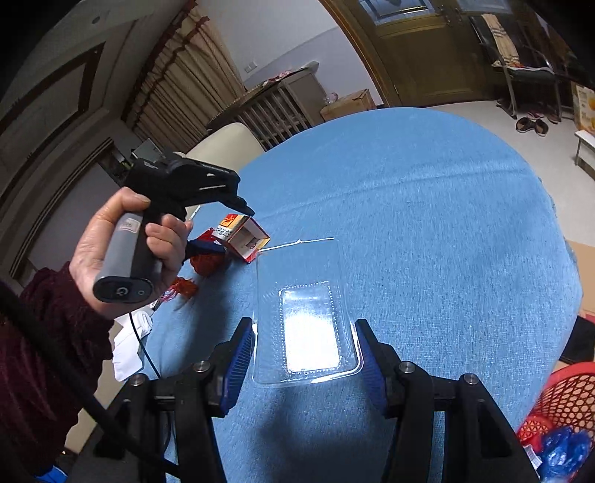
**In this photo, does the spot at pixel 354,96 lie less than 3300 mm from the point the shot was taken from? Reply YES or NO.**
YES

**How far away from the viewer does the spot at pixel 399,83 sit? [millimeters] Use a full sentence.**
From the lens, the spot at pixel 399,83 is about 1643 mm away.

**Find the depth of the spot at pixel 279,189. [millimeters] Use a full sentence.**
The distance between the lens and the spot at pixel 279,189 is 425 mm.

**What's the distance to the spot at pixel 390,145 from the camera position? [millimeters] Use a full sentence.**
The camera is separated from the spot at pixel 390,145 by 318 mm.

